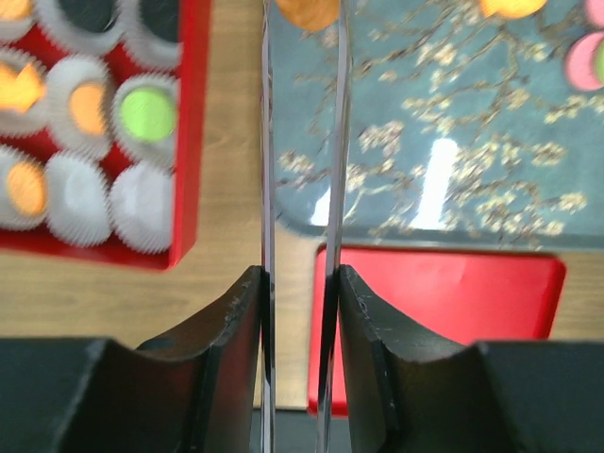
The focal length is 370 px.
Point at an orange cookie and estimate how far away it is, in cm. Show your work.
Position in the image: (25, 181)
Endpoints: (26, 162), (26, 214)
Size in the image = 214 - 162 = 52 px
Actual size ≈ 4.8 cm
Distance from the camera = focal length * actual size / size in the image = 370 * 4.8 / 52 = 34.2 cm
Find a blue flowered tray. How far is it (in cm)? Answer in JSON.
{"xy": [477, 146], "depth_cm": 33.2}
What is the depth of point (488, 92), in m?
0.32
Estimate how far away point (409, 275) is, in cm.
37.3
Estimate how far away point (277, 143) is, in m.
0.34
